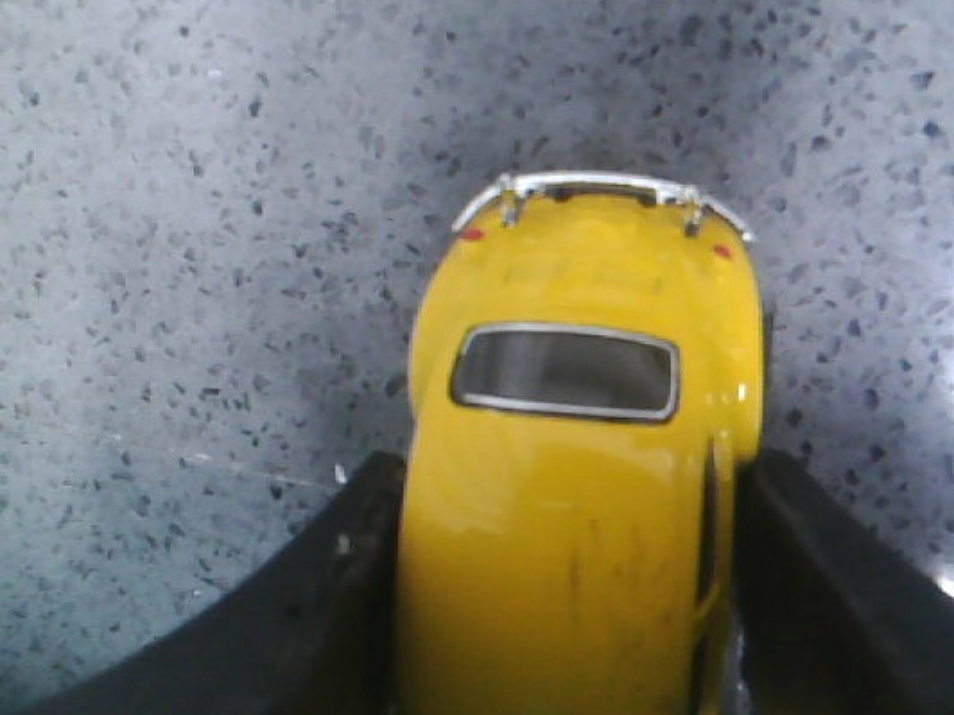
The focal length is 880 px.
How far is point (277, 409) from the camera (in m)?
0.143
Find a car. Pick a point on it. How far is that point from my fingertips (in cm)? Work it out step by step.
Where the fingertips would meet: pixel (572, 563), depth ≈ 11.6 cm
Car: pixel (587, 375), depth ≈ 9.7 cm
Ahead = object depth − fingertip depth = 9.7 − 11.6 = -1.9 cm
Right of the fingertips ≈ 0.2 cm
Down from the fingertips ≈ -2.6 cm
Straight-line distance = √(ahead² + right² + down²) = √((-1.9)² + 0.2² + (-2.6)²) = 3.2 cm
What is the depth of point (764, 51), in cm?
11.9
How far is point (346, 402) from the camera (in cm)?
14.0
